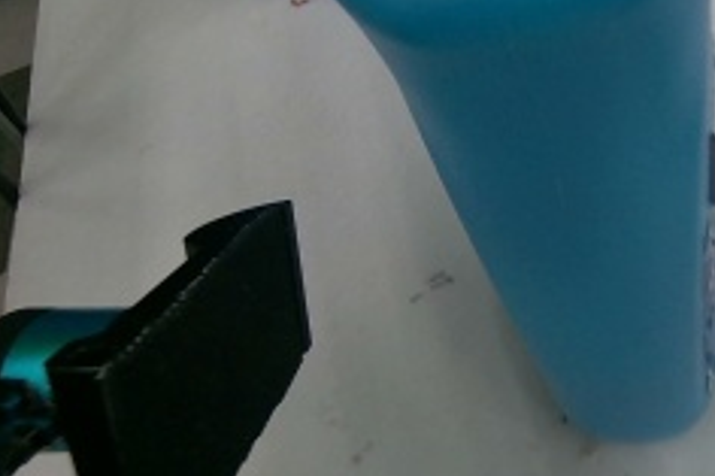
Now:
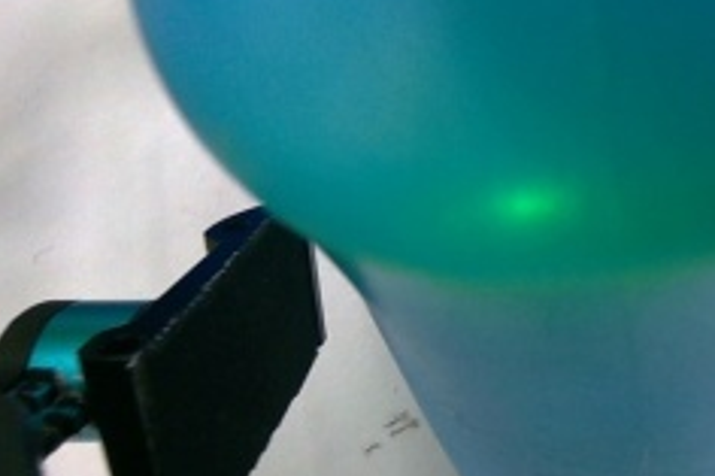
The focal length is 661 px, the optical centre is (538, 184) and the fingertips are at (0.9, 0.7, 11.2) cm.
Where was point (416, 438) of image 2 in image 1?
[451, 290]
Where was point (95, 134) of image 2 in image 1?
[180, 52]
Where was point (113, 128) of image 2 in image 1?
[195, 46]
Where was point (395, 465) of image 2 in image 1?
[434, 310]
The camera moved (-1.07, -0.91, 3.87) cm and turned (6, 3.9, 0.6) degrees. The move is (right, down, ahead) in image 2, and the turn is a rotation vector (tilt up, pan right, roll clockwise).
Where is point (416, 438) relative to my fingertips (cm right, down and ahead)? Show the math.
Same point in image 1: (451, 290)
Lens distortion: small
Without the rotation = (451, 290) rotated by (-6, -3.9, -0.6) degrees = (404, 365)
Parallax in y = 365 - 438 = -73 px
Pixels from centre = 365 - 184 = 181 px
Depth = (focal length * move down - pixels from centre * move ahead) / parallax = (661 * (-0.91) - 181 * 3.87) / (-73) = (-601.51 - 700.47) / (-73) = -1301.98 / (-73) = 17.8 cm
Right of the camera = (x - centre x) * depth / focal length = (416 - 538) * 17.8 / 661 = -3.3 cm
Down from the camera = (y - centre y) * depth / focal length = (438 - 184) * 17.8 / 661 = 6.8 cm
Offset = (right, down, depth) - fingertips = (-3.3, 6.8, 17.8) - (0.9, 0.7, 11.2) = (-4.2, 6.1, 6.6) cm
Between the fingers? no
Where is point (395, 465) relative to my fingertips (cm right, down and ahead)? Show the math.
Same point in image 1: (434, 310)
Lens distortion: small
Without the rotation = (434, 310) rotated by (-6, -3.9, -0.6) degrees = (386, 387)
Parallax in y = 387 - 465 = -78 px
Pixels from centre = 387 - 184 = 203 px
Depth = (focal length * move down - pixels from centre * move ahead) / parallax = (661 * (-0.91) - 203 * 3.87) / (-78) = (-601.51 - 785.61) / (-78) = -1387.12 / (-78) = 17.8 cm
Right of the camera = (x - centre x) * depth / focal length = (395 - 538) * 17.8 / 661 = -3.9 cm
Down from the camera = (y - centre y) * depth / focal length = (465 - 184) * 17.8 / 661 = 7.6 cm
Offset = (right, down, depth) - fingertips = (-3.9, 7.6, 17.8) - (0.9, 0.7, 11.2) = (-4.8, 6.9, 6.6) cm
Between the fingers? no
